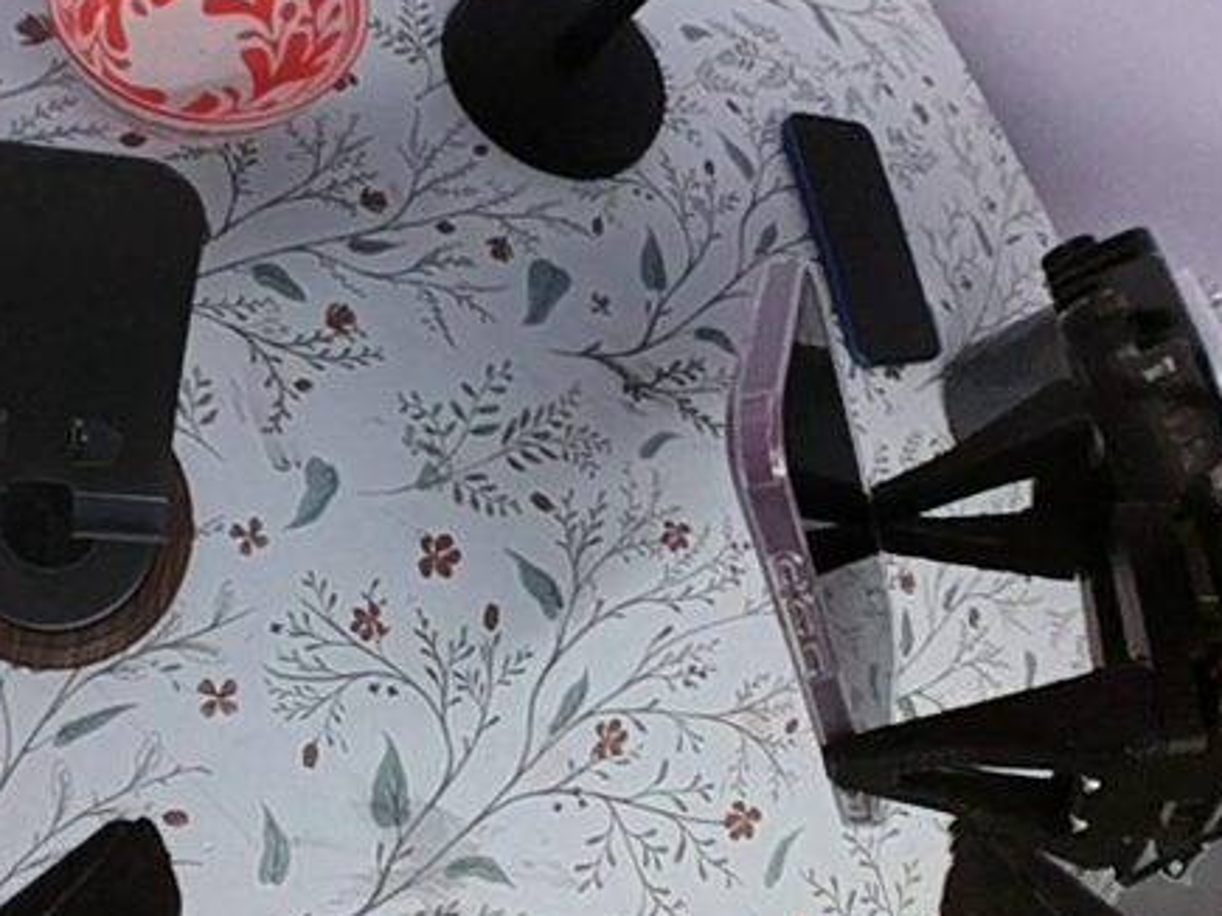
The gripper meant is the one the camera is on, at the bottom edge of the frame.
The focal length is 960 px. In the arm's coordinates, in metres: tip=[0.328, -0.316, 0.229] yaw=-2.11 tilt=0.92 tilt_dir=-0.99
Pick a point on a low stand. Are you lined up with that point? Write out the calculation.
Low stand: pixel (549, 60)
Where the gripper would land if lowered vertically: (209, 779)
Gap right in the picture ≈ 0.112 m
Gap up in the picture ≈ 0.305 m
Picture right, in the arm's axes = (cos(yaw), sin(yaw)) = (cos(-2.11), sin(-2.11)) = (-0.513, -0.858)
Picture up, in the arm's axes = (-sin(yaw), cos(yaw)) = (0.858, -0.513)
Move = gap right × picture right + gap up × picture up = 0.112 × (-0.513, -0.858) + 0.305 × (0.858, -0.513) = (0.204, -0.253) m
New position = tip + move = (0.328, -0.316) + (0.204, -0.253) = (0.532, -0.569) m
Length of the move = √(0.204² + (-0.253)²) = 0.325 m
Lined up (within 0.02 m)? 0.325 ≥ 0.02, so no
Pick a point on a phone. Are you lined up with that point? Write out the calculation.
Phone: pixel (880, 302)
Where the gripper would land if lowered vertically: (209, 779)
Gap right in the picture ≈ 0.317 m
Gap up in the picture ≈ 0.235 m
Picture right, in the arm's axes = (cos(yaw), sin(yaw)) = (cos(-2.11), sin(-2.11)) = (-0.513, -0.858)
Picture up, in the arm's axes = (-sin(yaw), cos(yaw)) = (0.858, -0.513)
Move = gap right × picture right + gap up × picture up = 0.317 × (-0.513, -0.858) + 0.235 × (0.858, -0.513) = (0.039, -0.393) m
New position = tip + move = (0.328, -0.316) + (0.039, -0.393) = (0.367, -0.709) m
Length of the move = √(0.039² + (-0.393)²) = 0.395 m
Lined up (within 0.02 m)? 0.395 ≥ 0.02, so no
